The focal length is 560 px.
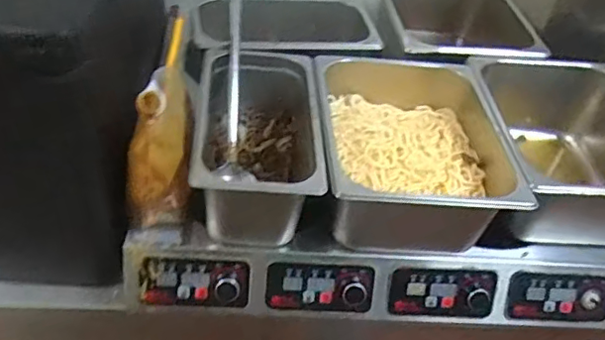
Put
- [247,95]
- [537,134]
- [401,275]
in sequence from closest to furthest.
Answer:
1. [401,275]
2. [247,95]
3. [537,134]

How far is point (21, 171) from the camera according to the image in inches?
28.93

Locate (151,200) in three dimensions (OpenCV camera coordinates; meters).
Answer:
(-0.203, 0.041, 0.739)

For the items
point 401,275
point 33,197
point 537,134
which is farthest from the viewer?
point 537,134

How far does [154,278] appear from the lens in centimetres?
77.6

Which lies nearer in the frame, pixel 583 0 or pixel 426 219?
pixel 426 219

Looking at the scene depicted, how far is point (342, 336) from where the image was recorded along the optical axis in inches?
66.21

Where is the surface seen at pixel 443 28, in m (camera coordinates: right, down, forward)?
(0.314, -0.318, 1.322)

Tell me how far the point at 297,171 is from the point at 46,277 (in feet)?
1.394

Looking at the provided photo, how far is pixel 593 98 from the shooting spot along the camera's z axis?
1.053m

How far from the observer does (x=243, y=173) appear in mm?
879

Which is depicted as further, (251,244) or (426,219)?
(426,219)

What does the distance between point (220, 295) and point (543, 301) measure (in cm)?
48.6

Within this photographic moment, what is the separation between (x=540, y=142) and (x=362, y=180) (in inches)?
17.13

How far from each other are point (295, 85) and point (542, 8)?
62.2 centimetres

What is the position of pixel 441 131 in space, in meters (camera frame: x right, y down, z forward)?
(0.222, -0.061, 0.936)

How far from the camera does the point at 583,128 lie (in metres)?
1.085

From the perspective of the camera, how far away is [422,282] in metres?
0.834

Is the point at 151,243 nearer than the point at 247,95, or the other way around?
the point at 151,243

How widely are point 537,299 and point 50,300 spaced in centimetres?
74.5

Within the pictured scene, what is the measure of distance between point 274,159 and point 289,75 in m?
0.135

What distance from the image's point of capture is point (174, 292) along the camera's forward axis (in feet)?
2.574

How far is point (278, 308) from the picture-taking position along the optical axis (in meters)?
0.832
